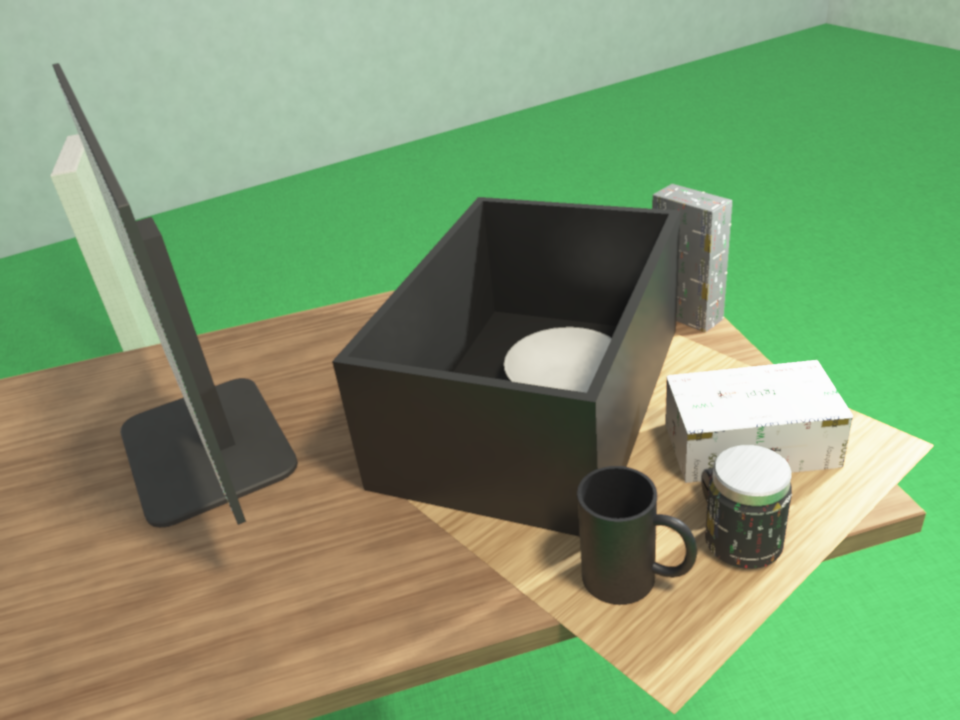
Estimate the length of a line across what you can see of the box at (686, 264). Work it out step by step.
Real span: about 17.6 cm
Edge pixels: (683, 323), (692, 189)
Apparent span = sqrt((692 - 683)^2 + (323 - 189)^2) = 134 px
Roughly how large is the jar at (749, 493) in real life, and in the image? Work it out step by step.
Real span: about 10.9 cm
Edge pixels: (743, 567), (754, 446)
Apparent span = sqrt((754 - 743)^2 + (567 - 446)^2) = 121 px
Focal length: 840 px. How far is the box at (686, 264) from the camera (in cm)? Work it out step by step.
Distance from the camera = focal length * real span / apparent span = 840 * 17.6 / 134 = 110.3 cm
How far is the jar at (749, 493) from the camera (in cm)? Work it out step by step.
Distance from the camera = focal length * real span / apparent span = 840 * 10.9 / 121 = 75.7 cm
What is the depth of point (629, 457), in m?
0.89
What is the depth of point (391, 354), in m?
0.89
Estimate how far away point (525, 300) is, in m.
1.14
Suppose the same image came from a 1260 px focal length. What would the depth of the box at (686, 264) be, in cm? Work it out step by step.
Distance from the camera = focal length * real span / apparent span = 1260 * 17.6 / 134 = 165.5 cm
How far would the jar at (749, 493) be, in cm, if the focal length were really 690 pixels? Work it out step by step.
Distance from the camera = focal length * real span / apparent span = 690 * 10.9 / 121 = 62.2 cm
